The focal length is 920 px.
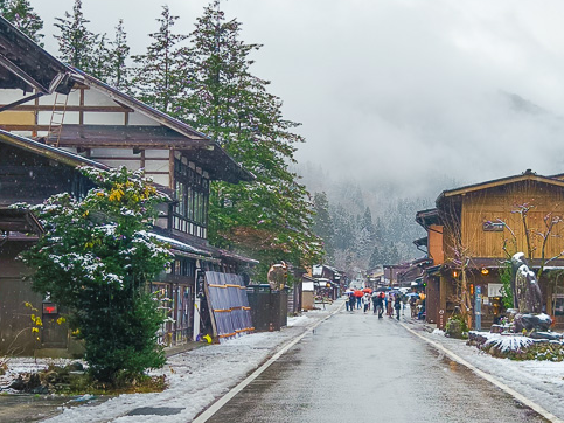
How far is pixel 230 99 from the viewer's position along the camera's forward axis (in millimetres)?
45858

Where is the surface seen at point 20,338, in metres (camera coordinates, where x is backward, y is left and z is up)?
(-23.81, 6.59, -3.21)

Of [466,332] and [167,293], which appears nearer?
[167,293]

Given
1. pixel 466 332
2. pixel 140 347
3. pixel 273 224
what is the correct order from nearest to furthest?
pixel 140 347
pixel 466 332
pixel 273 224

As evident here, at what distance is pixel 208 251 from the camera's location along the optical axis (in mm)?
32910

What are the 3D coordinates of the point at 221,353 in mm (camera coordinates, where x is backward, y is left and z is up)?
(-26037, 1698, -4009)

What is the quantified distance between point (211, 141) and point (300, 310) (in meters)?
43.6

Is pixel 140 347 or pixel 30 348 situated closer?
pixel 140 347

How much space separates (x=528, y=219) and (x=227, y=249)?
1437 cm

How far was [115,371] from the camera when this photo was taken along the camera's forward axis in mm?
15932

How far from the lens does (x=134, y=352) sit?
52.3 ft

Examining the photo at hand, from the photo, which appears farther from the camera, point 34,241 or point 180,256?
point 180,256

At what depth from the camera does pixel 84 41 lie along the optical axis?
57693 millimetres

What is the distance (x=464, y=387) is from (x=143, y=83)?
40.6 metres

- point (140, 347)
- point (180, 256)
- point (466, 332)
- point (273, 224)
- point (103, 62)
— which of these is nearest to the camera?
point (140, 347)

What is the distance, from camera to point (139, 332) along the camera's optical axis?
633 inches

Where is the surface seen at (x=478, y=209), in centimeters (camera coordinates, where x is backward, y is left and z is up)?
(-4084, -887, 8)

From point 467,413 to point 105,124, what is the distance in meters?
21.6

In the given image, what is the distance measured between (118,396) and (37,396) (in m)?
1.23

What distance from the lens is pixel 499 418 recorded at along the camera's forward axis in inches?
467

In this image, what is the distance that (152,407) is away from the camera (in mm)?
13434

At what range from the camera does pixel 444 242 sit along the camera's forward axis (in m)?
45.5

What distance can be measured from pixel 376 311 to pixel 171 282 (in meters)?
44.3
